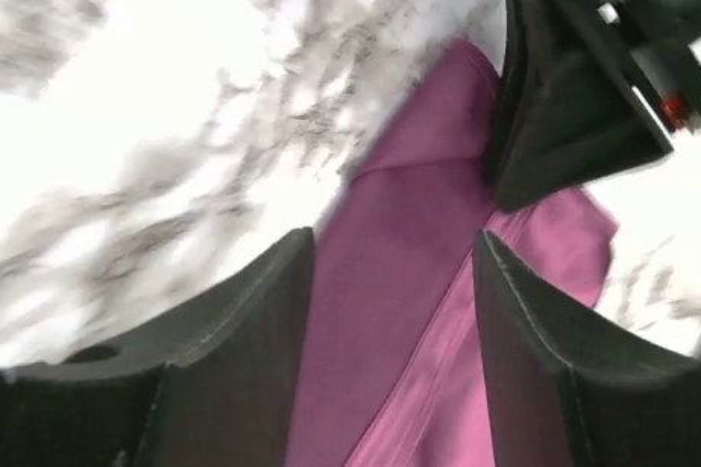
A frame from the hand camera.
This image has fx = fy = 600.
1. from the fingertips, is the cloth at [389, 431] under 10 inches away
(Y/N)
Y
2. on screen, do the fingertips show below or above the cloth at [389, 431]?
above
